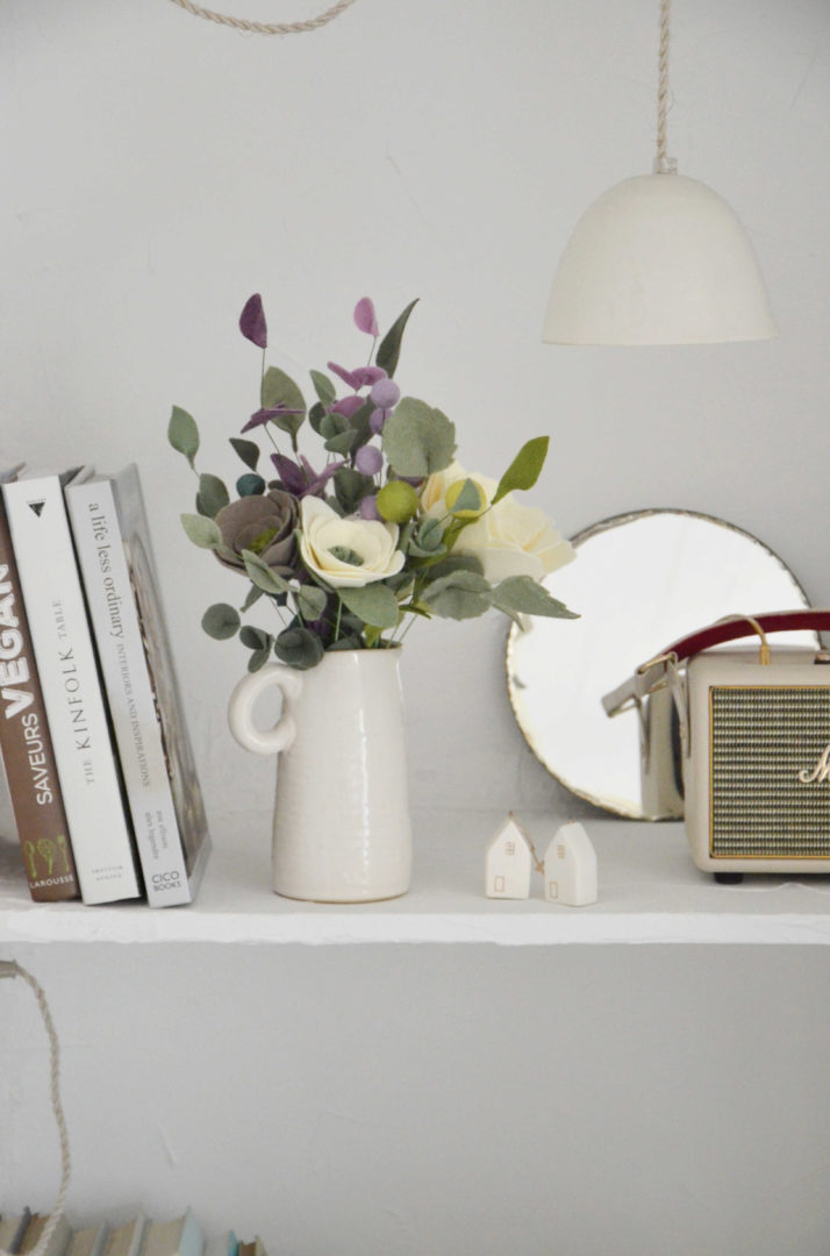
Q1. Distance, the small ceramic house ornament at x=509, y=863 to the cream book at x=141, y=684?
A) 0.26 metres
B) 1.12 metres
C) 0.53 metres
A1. A

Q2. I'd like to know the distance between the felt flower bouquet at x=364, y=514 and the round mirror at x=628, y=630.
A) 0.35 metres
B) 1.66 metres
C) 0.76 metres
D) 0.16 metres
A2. A

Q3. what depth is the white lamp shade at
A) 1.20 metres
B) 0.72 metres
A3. A

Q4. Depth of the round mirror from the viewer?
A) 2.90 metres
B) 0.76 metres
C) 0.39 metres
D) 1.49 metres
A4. D

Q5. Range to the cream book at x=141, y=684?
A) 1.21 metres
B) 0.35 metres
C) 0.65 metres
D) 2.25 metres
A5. A

